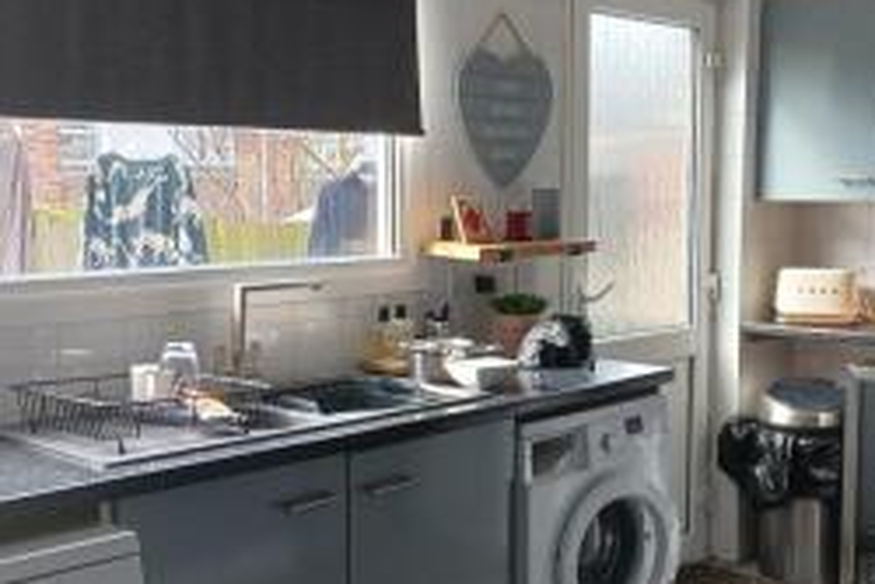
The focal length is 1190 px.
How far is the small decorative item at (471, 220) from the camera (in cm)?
319.2
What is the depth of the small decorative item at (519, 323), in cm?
326.6
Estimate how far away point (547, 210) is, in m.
3.614
